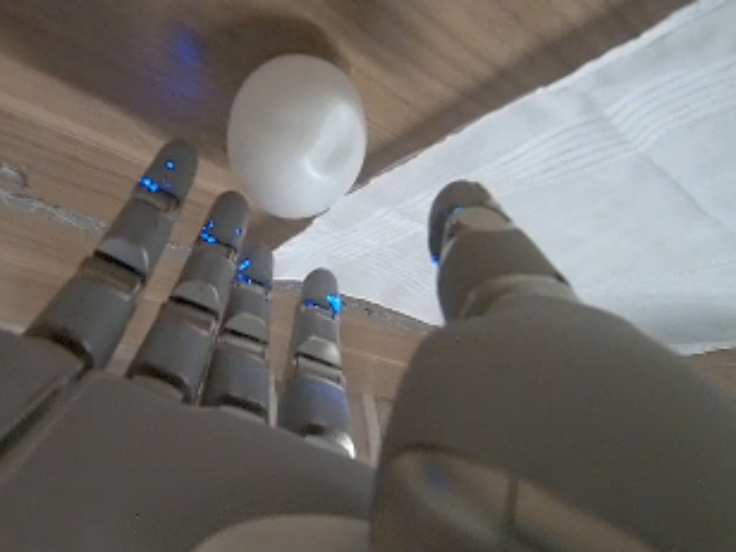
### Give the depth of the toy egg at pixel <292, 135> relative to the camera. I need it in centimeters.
14.6

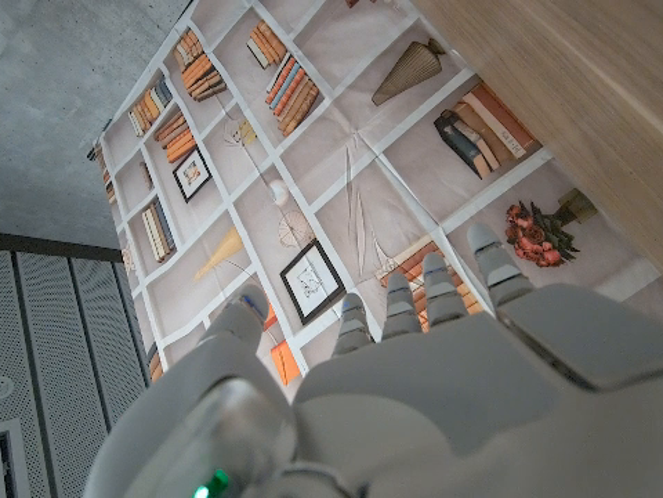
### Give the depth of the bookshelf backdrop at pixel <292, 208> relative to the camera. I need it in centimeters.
58.6

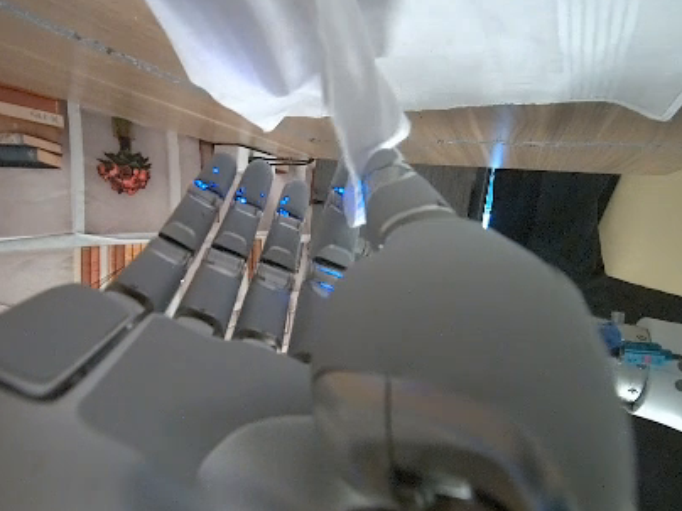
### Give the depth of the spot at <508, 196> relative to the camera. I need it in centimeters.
174.8

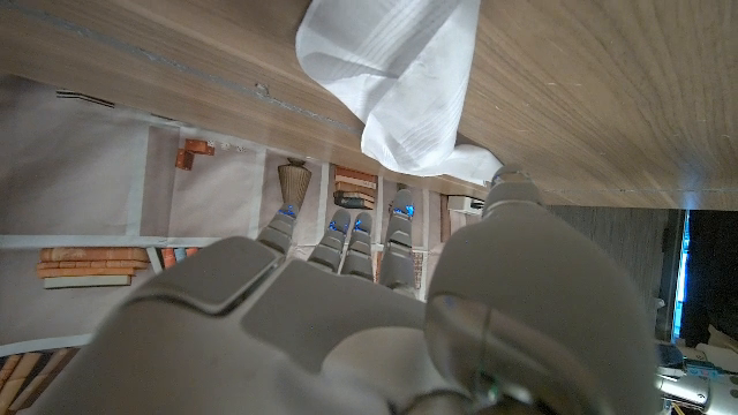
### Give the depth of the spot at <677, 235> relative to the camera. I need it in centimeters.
130.3

